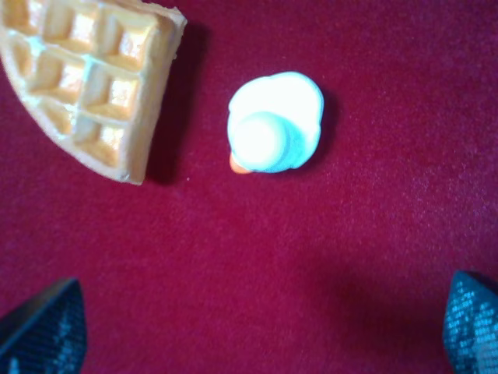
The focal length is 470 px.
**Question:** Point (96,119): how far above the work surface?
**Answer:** 1.3 in.

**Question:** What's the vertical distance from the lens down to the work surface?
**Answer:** 9.6 in.

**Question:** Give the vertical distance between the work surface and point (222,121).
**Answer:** 0.0 in.

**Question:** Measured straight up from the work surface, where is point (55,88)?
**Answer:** 1.3 in.

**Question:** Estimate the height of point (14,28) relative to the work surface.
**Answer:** 1.4 in.

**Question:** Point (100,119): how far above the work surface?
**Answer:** 1.3 in.

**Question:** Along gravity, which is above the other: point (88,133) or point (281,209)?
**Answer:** Point (88,133).

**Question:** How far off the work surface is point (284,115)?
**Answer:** 1.0 in.

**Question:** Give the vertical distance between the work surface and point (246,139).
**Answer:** 1.6 in.

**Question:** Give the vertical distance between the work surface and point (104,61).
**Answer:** 1.3 in.

